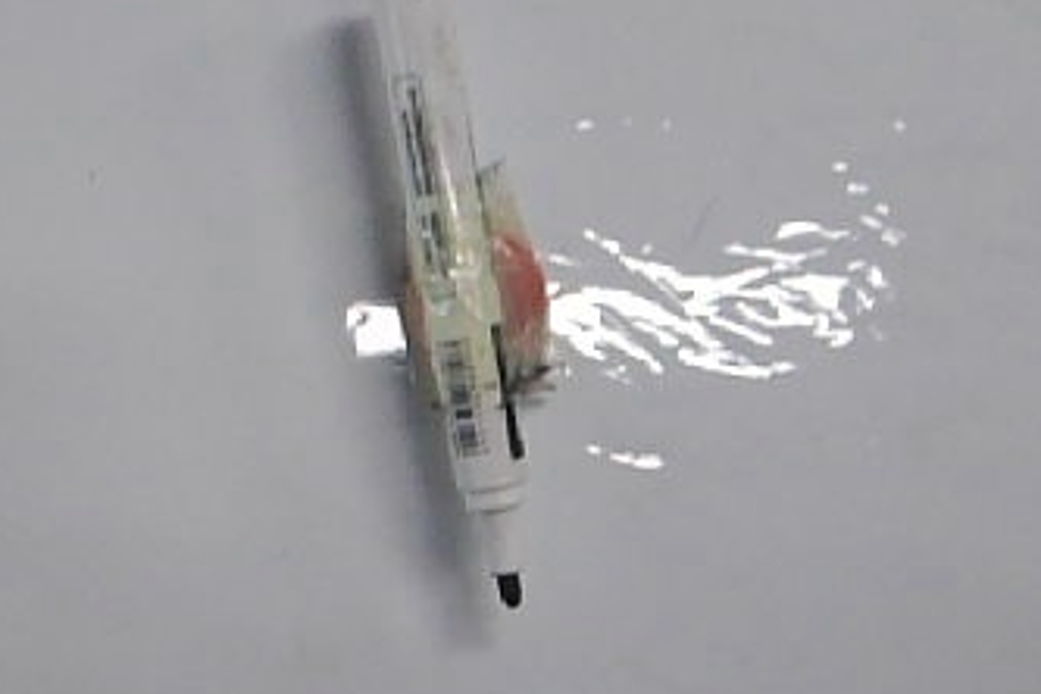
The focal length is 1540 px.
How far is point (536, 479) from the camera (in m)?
0.327
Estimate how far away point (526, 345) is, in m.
0.311
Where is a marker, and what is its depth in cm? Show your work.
Position in the image: (457, 289)
Opposite edges: (410, 272), (491, 259)
Size in the image = √((491 − 410)² + (272 − 259)²) = 82 px
True size ≈ 1.6 cm
Distance = focal length × true size / size in the image = 1540 × 1.6 / 82 = 30.0 cm
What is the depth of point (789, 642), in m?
0.335
